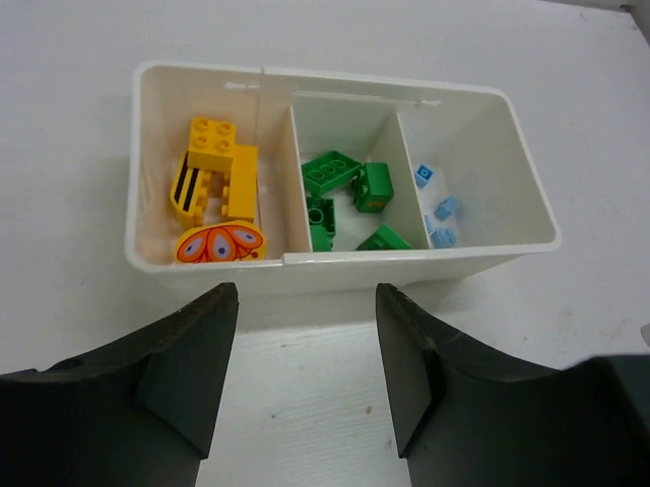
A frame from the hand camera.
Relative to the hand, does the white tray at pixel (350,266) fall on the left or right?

right

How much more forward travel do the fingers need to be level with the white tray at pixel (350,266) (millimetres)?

62 mm

